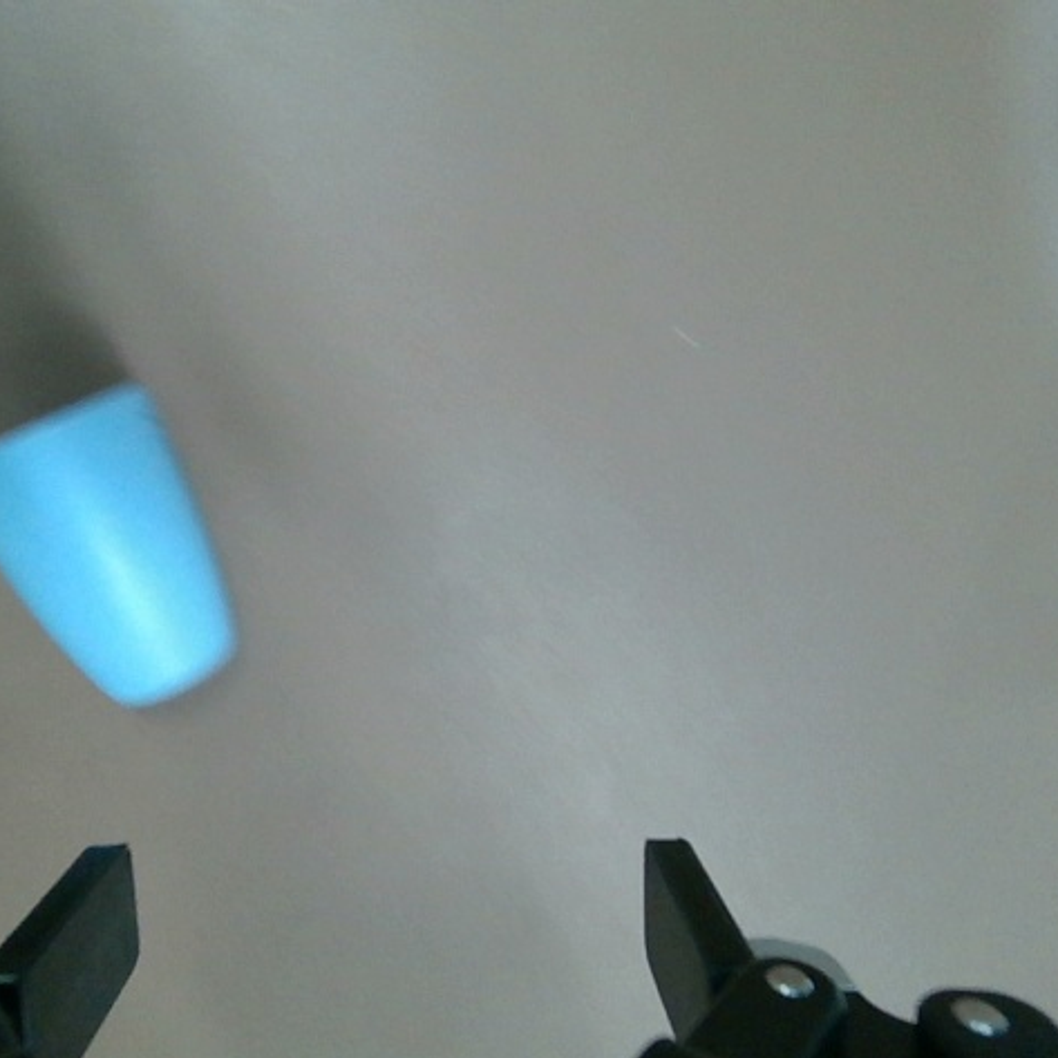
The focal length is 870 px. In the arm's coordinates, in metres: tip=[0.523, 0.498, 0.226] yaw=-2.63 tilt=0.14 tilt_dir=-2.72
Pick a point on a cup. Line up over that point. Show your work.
Cup: pixel (95, 549)
Going straight down, the gripper lands at: (349, 613)
Offset right in the image: about -0.090 m
Offset up in the image: about 0.039 m
Image right, in the arm's axes = (cos(yaw), sin(yaw)) = (cos(-2.63), sin(-2.63)) = (-0.872, -0.490)
Image up, in the arm's axes = (-sin(yaw), cos(yaw)) = (0.490, -0.872)
Move = offset right * image right + offset up * image up = -0.090 * (-0.872, -0.490) + 0.039 * (0.490, -0.872) = (0.098, 0.010) m
Goal = tip + move = (0.523, 0.498) + (0.098, 0.010) = (0.621, 0.508) m
Length of the move = sqrt(0.098^2 + 0.010^2) = 0.099 m
Already lined up (within 0.02 m)? 0.099 >= 0.02, so no
